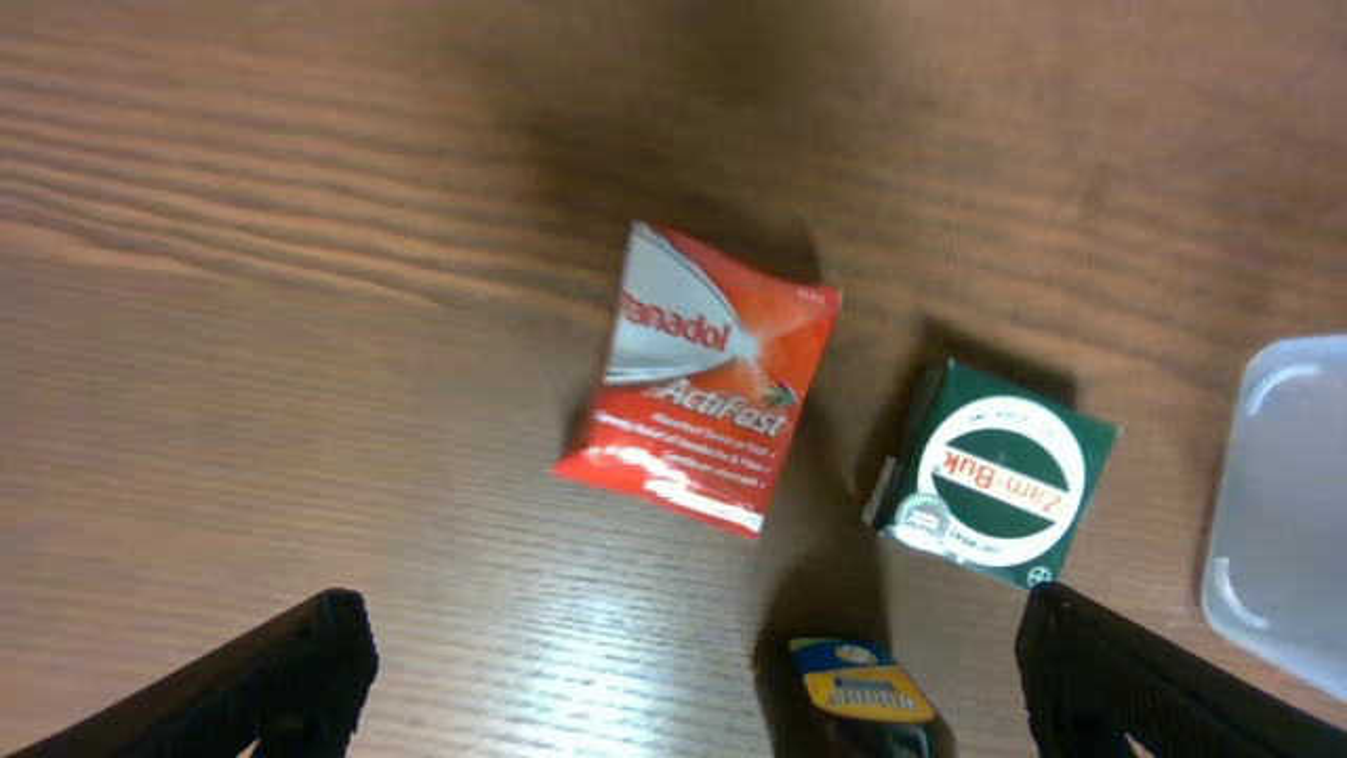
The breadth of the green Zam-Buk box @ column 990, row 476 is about 6.4 cm.
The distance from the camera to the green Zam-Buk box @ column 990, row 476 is 22.5 cm.
